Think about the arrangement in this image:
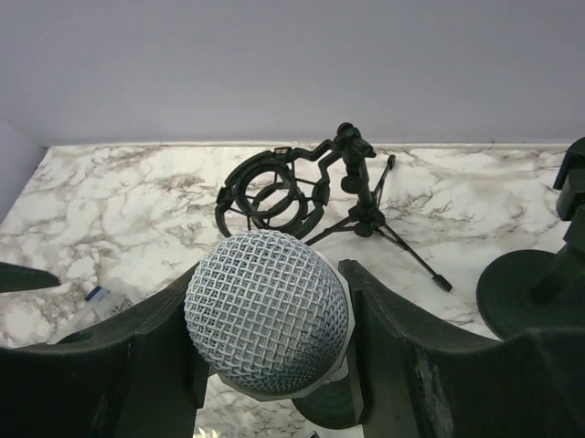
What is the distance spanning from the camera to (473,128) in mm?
467

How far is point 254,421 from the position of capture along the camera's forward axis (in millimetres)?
398

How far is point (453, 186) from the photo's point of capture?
0.46 meters

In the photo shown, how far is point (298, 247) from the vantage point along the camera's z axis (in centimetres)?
9.8

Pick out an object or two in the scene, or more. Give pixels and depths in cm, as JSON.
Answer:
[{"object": "microphone", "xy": [267, 311], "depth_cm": 9.0}]

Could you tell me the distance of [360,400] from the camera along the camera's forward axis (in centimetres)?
10.9

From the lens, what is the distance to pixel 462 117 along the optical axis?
455 mm

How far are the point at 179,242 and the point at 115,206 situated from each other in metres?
0.17

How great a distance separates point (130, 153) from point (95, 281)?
258 mm

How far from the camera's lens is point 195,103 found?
0.56m

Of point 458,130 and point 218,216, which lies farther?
point 458,130

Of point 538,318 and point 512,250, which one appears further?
point 512,250

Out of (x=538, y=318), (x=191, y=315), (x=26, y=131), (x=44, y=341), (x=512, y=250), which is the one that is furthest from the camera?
(x=26, y=131)

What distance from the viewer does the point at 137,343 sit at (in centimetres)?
7.2

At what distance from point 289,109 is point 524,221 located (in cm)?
33.7

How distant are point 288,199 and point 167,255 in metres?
0.34

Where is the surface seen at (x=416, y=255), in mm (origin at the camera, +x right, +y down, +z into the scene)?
(138, 39, 407)

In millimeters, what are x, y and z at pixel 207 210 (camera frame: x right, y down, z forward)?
(-138, -17, 563)
